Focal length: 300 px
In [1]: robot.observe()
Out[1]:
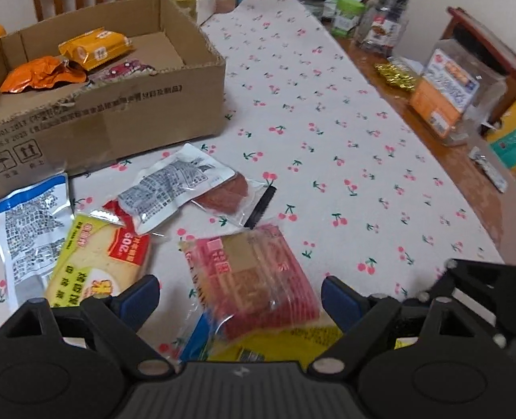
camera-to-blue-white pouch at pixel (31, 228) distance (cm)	17.2
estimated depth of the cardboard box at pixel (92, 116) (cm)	18.0
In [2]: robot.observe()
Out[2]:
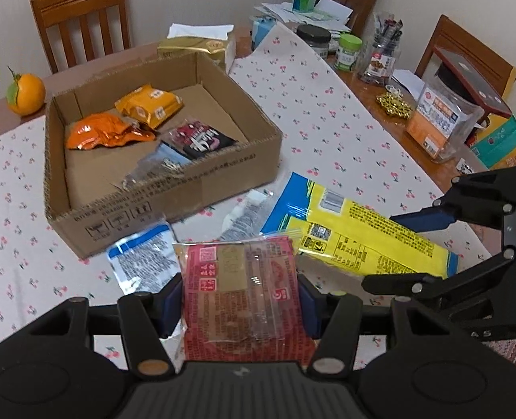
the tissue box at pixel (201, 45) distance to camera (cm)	46.2
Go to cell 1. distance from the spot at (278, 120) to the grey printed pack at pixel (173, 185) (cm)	13.7
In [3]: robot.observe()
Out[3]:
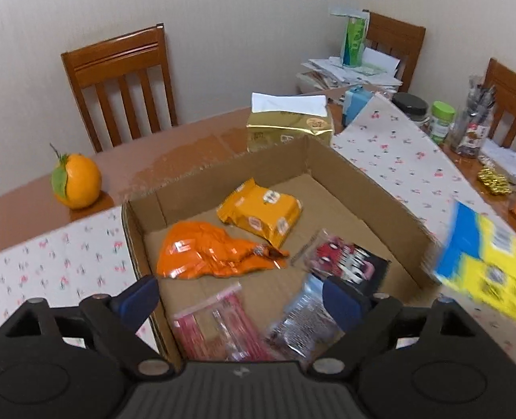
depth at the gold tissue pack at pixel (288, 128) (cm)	42.4
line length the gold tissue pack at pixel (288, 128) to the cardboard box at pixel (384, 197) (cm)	19.0
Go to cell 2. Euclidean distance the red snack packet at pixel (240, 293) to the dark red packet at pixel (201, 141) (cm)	25.4
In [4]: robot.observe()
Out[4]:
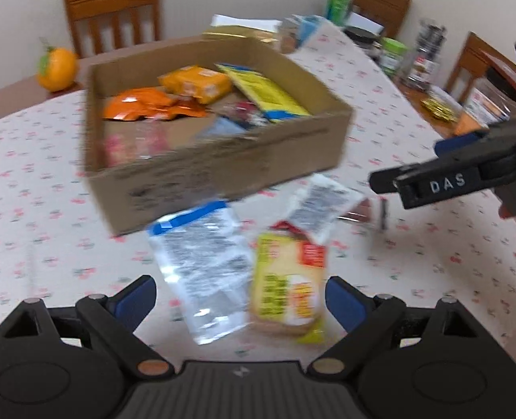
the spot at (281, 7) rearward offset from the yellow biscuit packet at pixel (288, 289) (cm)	99.8
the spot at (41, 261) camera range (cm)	21.6
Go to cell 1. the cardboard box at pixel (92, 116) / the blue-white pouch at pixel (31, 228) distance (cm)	9.6
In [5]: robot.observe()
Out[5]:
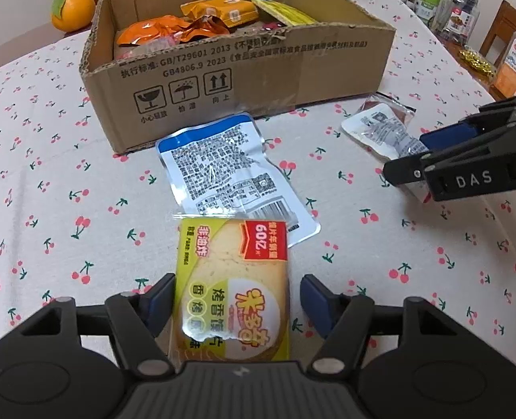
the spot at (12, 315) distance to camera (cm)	13.4
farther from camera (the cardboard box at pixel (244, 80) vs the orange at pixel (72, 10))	orange
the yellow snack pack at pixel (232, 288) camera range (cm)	13.5
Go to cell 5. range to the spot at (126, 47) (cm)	27.7
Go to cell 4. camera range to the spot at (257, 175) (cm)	27.3
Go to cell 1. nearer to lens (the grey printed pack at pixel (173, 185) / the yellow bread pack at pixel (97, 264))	yellow bread pack
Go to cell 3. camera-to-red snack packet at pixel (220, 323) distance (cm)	22.8
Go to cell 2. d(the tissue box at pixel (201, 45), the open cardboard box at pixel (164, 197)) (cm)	33.5
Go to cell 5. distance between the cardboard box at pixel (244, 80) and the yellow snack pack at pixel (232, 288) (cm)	14.3
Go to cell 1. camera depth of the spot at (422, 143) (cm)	32.2
